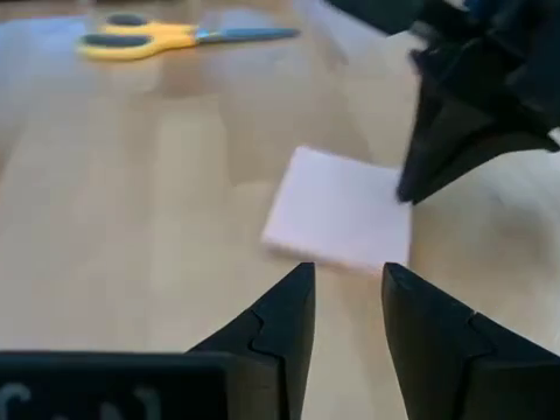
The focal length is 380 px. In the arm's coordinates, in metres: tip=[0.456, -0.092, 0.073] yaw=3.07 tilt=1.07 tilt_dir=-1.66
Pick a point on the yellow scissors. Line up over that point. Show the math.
Yellow scissors: pixel (133, 36)
Spot straight below the gripper: (335, 370)
Error right in the image ≈ -0.168 m
Error up in the image ≈ 0.277 m
Image right, in the arm's axes = (cos(yaw), sin(yaw)) = (cos(3.07), sin(3.07)) = (-0.997, 0.072)
Image up, in the arm's axes = (-sin(yaw), cos(yaw)) = (-0.072, -0.997)
Move = error right * image right + error up * image up = -0.168 * (-0.997, 0.072) + 0.277 * (-0.072, -0.997) = (0.148, -0.288) m
Target = tip + move = (0.456, -0.092) + (0.148, -0.288) = (0.604, -0.380) m
Distance to move = sqrt(0.148^2 + (-0.288)^2) = 0.324 m
Lined up before moving (within 0.02 m)? 0.324 >= 0.02, so no
